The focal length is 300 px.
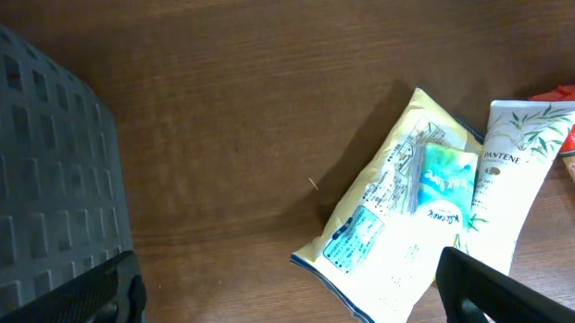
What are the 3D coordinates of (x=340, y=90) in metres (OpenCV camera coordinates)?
(0.060, -0.080, 0.338)

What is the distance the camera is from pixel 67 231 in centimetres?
22.5

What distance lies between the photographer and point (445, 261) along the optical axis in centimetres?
8.7

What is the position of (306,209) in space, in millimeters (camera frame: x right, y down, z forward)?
(21, 52, 327)

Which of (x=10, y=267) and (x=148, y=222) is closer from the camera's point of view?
(x=10, y=267)

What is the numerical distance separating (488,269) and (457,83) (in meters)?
0.31

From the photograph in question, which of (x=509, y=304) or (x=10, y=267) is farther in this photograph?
(x=10, y=267)

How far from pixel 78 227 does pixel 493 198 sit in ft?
1.18

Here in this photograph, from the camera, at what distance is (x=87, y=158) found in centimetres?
27.2

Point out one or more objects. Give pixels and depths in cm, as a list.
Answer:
- dark grid-patterned panel [49, 179]: 21.6 cm
- tube [512, 179]: 27.4 cm

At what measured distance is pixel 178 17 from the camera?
0.36 metres

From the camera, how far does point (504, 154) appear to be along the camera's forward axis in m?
0.28

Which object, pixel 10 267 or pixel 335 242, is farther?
pixel 335 242

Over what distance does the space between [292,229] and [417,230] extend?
0.411 ft

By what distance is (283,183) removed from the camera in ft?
1.08

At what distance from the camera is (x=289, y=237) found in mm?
325

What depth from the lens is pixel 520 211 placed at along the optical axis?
0.27 metres

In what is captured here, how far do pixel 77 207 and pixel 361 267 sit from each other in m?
0.25
